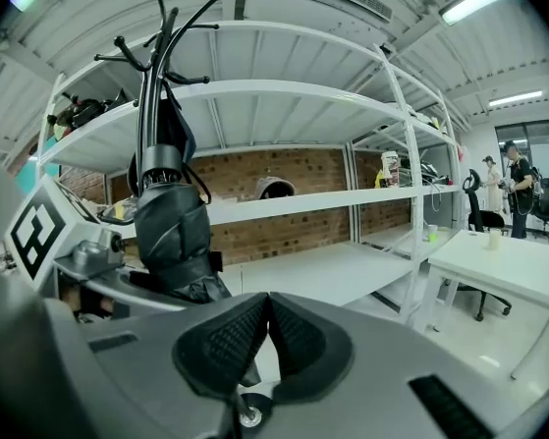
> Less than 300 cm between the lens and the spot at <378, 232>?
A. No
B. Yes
B
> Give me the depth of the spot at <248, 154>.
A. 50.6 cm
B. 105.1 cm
B
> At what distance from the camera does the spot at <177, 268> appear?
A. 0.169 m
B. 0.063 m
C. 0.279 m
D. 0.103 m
D
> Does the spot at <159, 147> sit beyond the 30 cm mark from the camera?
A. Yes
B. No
B
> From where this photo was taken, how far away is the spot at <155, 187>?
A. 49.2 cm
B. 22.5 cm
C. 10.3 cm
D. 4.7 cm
C
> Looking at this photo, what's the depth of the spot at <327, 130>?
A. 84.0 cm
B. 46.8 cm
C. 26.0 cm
A
